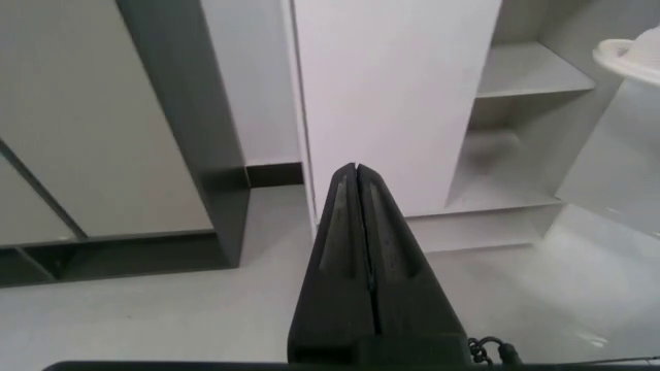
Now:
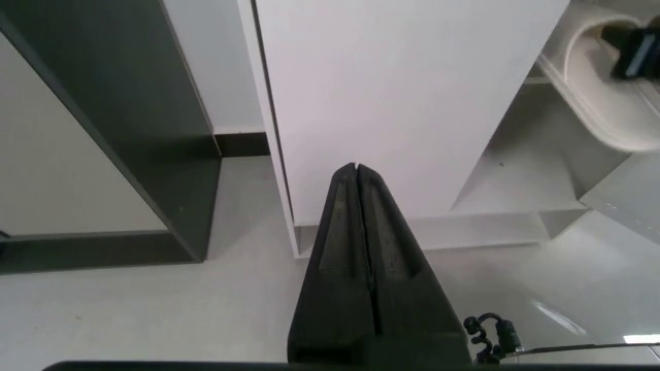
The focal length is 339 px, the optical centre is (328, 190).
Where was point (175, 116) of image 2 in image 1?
[220, 144]
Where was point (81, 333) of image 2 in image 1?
[131, 330]
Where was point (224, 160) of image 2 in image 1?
[252, 190]
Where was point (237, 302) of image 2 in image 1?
[267, 301]
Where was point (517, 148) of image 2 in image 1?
[498, 161]
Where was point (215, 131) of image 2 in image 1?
[246, 163]
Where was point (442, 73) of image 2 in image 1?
[419, 81]
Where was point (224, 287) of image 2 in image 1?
[255, 289]
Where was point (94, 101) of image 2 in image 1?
[177, 115]
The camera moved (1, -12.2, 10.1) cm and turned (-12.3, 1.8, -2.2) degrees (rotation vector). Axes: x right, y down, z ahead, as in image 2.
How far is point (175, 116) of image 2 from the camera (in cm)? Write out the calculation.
Same point in image 1: (220, 144)
Lens distortion: small
Corrected for the turn = (220, 144) rotated by (12.3, -1.8, 2.2) degrees = (205, 61)
Parallax in y = 61 - 116 = -55 px
Pixels from centre = 61 - 190 = -129 px
Depth = (focal length * move down - pixels from centre * move ahead) / parallax = (339 * (-12.2) - (-129) * 10.1) / (-55) = (-4135.8 - (-1302.9)) / (-55) = -2832.9 / (-55) = 51.5 cm
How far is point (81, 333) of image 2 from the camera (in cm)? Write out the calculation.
Same point in image 1: (131, 330)
Lens distortion: small
Corrected for the turn = (131, 330) rotated by (12.3, -1.8, 2.2) degrees = (125, 245)
Parallax in y = 245 - 333 = -88 px
Pixels from centre = 245 - 190 = 55 px
Depth = (focal length * move down - pixels from centre * move ahead) / parallax = (339 * (-12.2) - 55 * 10.1) / (-88) = (-4135.8 - 555.5) / (-88) = -4691.3 / (-88) = 53.3 cm
